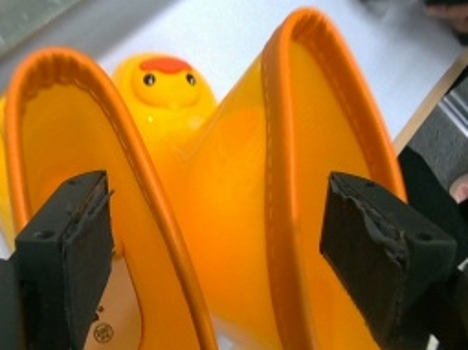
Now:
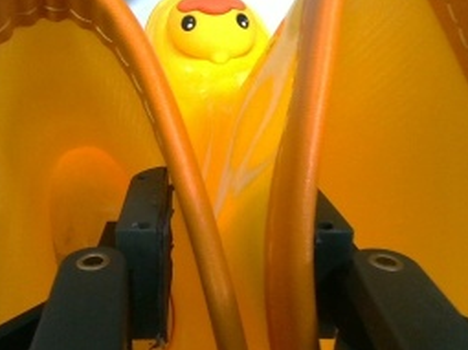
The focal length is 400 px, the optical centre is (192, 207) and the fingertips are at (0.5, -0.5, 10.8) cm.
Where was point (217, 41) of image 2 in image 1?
[172, 94]
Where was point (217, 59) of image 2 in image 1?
[172, 107]
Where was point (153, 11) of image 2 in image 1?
[118, 68]
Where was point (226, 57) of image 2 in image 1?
[179, 106]
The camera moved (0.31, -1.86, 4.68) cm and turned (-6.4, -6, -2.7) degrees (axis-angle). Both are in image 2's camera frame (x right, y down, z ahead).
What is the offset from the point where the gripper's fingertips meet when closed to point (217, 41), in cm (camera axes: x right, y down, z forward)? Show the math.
Same point in image 1: (172, 94)
Lens distortion: small
Corrected for the turn = (172, 94) rotated by (6.4, 6, 2.7) degrees = (221, 44)
Disparity in x = 221 - 217 = 4 px, too small to triangulate
Depth by eye ≈ 21.4 cm
Right of the camera = (x - centre x) · depth / focal length = (217 - 192) · 21.4 / 400 = 1.3 cm
Down from the camera = (y - centre y) · depth / focal length = (41 - 207) · 21.4 / 400 = -8.9 cm
From the fingertips = (right, down, depth) - fingertips = (1.3, -8.9, 21.4) - (0.5, -0.5, 10.8) = (0.8, -8.4, 10.6) cm
Is that point where the fingertips would close? no
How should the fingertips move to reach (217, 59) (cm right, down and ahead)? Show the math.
Same point in image 1: (172, 107)
Lens distortion: small
Corrected for the turn = (172, 107) rotated by (6.4, 6, 2.7) degrees = (220, 58)
Disparity in x = 220 - 217 = 3 px, too small to triangulate
Depth by eye ≈ 21.3 cm
Right of the camera = (x - centre x) · depth / focal length = (217 - 192) · 21.3 / 400 = 1.3 cm
Down from the camera = (y - centre y) · depth / focal length = (59 - 207) · 21.3 / 400 = -7.9 cm
From the fingertips = (right, down, depth) - fingertips = (1.3, -7.9, 21.3) - (0.5, -0.5, 10.8) = (0.8, -7.4, 10.5) cm
Is that point where the fingertips would close? no
